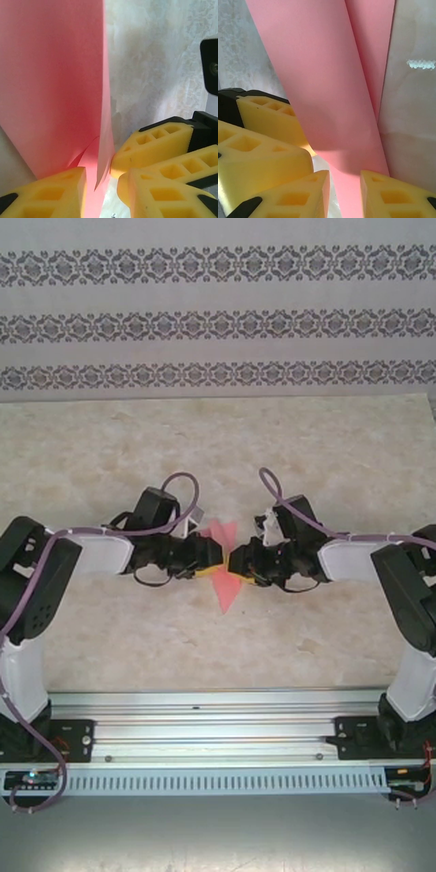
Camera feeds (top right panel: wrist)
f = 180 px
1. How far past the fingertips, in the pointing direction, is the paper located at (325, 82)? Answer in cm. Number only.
1.2
